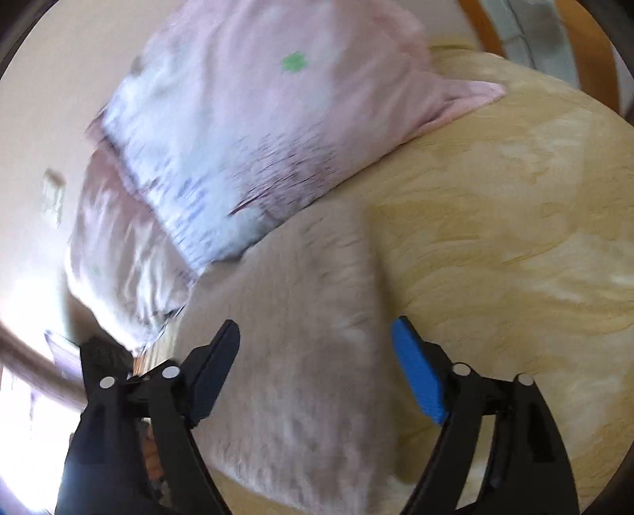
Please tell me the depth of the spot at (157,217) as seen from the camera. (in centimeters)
About 34.6 centimeters

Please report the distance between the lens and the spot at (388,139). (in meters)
About 0.208 meters

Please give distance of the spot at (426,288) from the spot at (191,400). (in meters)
About 0.139 meters

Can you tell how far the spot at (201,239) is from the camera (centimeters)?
About 29.7 centimeters

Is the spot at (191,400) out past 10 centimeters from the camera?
No

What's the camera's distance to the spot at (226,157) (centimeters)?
About 22.3 centimeters

